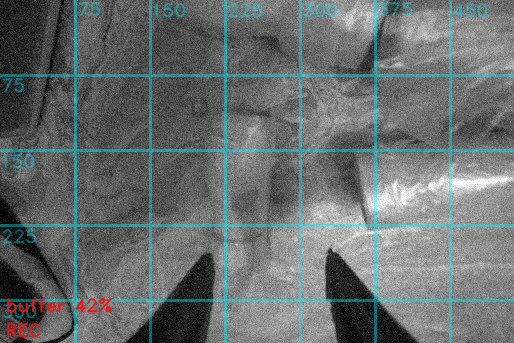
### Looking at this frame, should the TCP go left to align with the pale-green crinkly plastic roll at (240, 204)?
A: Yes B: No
A

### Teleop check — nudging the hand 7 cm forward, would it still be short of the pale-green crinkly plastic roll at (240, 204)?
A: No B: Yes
A

